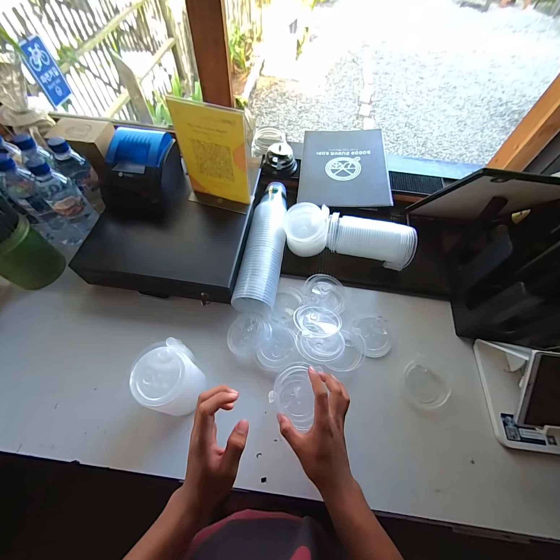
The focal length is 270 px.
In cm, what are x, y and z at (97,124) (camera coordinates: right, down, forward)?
(-40.9, -34.8, 60.8)

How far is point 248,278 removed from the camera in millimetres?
568

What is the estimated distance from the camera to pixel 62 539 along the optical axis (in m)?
1.136

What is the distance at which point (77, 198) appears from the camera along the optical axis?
0.562 meters

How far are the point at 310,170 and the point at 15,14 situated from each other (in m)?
1.773

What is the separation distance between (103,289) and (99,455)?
0.333 meters

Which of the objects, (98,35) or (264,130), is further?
(98,35)

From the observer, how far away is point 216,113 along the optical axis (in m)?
0.485

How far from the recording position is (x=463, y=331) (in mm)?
591

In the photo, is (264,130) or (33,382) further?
(264,130)

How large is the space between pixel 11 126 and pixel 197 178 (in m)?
0.408

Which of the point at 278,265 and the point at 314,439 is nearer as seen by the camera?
the point at 314,439

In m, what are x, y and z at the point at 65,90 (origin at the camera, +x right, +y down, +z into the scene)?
(-1.239, -1.094, 1.571)

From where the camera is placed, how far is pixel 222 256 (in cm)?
67.1

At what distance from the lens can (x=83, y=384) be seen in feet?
1.710

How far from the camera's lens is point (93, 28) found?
174.0 cm

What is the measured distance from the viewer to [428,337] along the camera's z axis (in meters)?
0.596

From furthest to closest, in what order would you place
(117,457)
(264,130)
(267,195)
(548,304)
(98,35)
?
(98,35), (264,130), (267,195), (548,304), (117,457)

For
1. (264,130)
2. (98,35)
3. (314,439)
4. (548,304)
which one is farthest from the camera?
(98,35)

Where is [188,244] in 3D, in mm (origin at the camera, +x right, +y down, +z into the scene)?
(-219, -86, 650)

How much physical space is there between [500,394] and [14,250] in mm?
985

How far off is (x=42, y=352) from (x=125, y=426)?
0.823ft

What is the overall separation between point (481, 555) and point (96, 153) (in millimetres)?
1884
